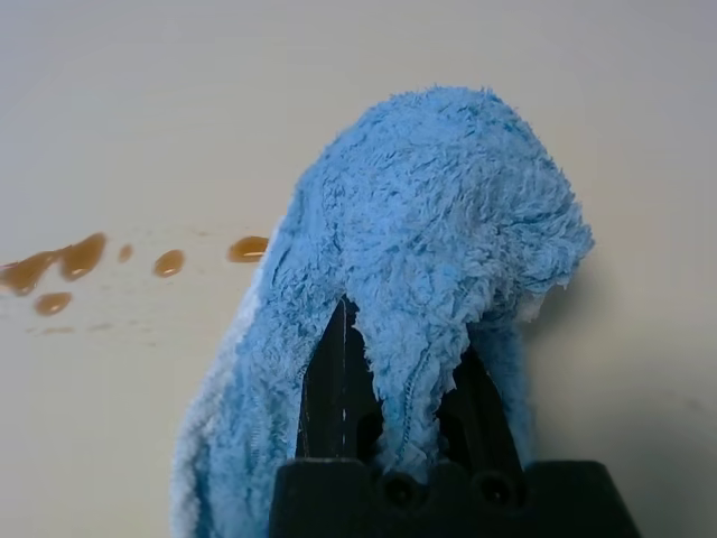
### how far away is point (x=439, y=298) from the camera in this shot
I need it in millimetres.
82 millimetres

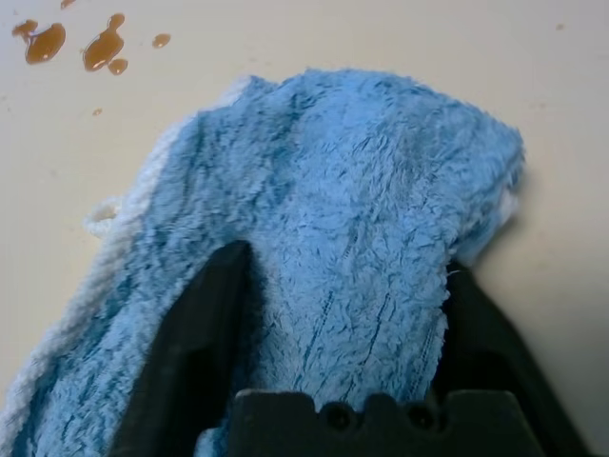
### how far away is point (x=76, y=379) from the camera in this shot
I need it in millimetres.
103 millimetres

